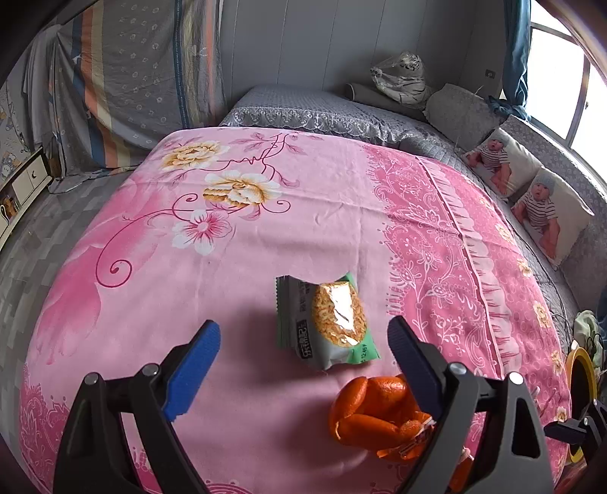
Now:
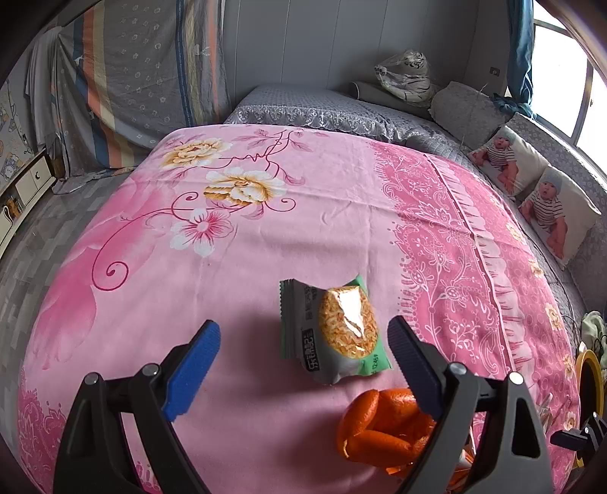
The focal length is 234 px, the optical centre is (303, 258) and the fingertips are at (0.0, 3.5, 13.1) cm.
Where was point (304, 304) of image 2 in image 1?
[298, 298]
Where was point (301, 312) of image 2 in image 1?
[295, 305]
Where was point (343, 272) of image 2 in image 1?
[335, 270]
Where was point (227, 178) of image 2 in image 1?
[225, 181]
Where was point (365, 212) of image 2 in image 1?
[356, 214]
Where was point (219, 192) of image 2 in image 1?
[218, 194]
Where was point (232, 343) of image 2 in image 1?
[232, 335]
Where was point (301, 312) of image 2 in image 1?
[295, 306]
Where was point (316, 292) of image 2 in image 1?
[309, 286]
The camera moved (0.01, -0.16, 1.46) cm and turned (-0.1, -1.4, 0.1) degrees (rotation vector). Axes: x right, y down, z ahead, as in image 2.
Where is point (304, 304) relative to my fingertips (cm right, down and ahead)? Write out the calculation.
In image 1: (298, 298)
Lens distortion: small
With the camera's turn undone = (298, 298) rotated by (0.1, 1.4, -0.1) degrees = (304, 298)
Disparity in y = 298 − 304 = -6 px, too small to triangulate
Estimated depth ≈ 14.2 cm
Right of the camera = (x − centre x) × depth / focal length = (304 − 303) × 14.2 / 234 = 0.1 cm
Down from the camera = (y − centre y) × depth / focal length = (304 − 258) × 14.2 / 234 = 2.8 cm
From the fingertips = (right, down, depth) − fingertips = (0.1, 2.8, 14.2) − (0.0, 3.5, 13.1) = (0.1, -0.7, 1.1) cm
Is that point where the fingertips would close? maybe
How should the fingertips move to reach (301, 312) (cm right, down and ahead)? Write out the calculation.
In image 1: (295, 305)
Lens distortion: small
With the camera's turn undone = (295, 305) rotated by (0.1, 1.4, -0.1) degrees = (301, 305)
Disparity in y = 305 − 312 = -7 px, too small to triangulate
Estimated depth ≈ 14.1 cm
Right of the camera = (x − centre x) × depth / focal length = (301 − 303) × 14.1 / 234 = -0.1 cm
Down from the camera = (y − centre y) × depth / focal length = (312 − 258) × 14.1 / 234 = 3.3 cm
From the fingertips = (right, down, depth) − fingertips = (-0.1, 3.3, 14.1) − (0.0, 3.5, 13.1) = (-0.1, -0.2, 1.0) cm
Is that point where the fingertips would close? maybe
